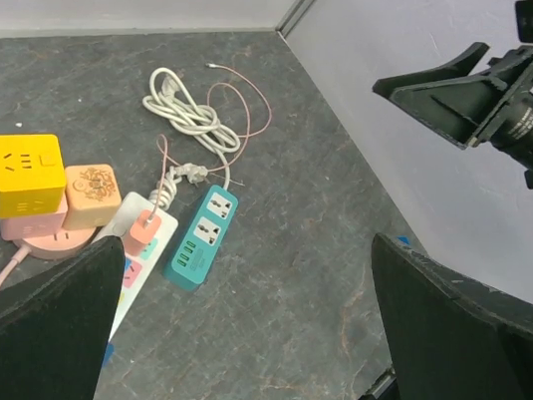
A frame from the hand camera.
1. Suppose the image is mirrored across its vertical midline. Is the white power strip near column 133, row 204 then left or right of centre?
right
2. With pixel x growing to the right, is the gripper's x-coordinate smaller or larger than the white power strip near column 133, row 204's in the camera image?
larger
